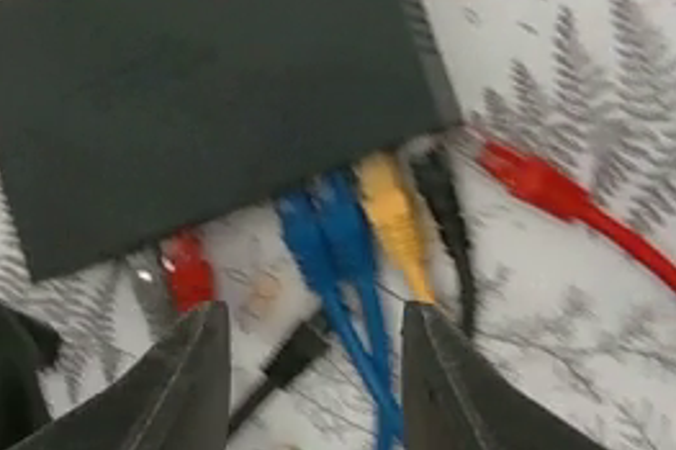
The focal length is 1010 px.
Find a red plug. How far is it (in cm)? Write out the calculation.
Position in the image: (535, 181)
Edges: (481, 154), (587, 207)
Span in pixels = sqrt((587 - 481)^2 + (207 - 154)^2) = 119 px
Actual span: about 3.5 cm
Distance from the camera = focal length * actual span / span in pixels = 1010 * 3.5 / 119 = 29.7 cm
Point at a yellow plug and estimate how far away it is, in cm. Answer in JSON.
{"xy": [386, 201], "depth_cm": 30.7}
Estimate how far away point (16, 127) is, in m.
0.350
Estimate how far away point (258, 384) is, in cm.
34.2
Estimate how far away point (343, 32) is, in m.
0.300
